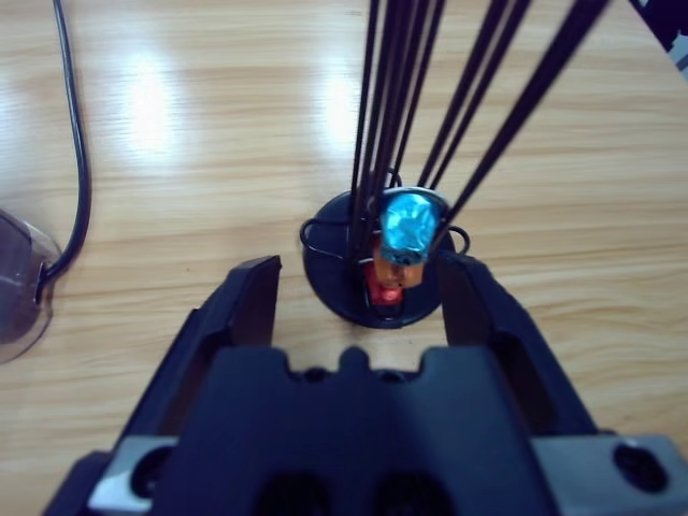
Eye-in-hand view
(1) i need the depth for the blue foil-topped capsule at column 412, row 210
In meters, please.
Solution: 0.128m.
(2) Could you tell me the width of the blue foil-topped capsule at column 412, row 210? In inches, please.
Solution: 0.9in.
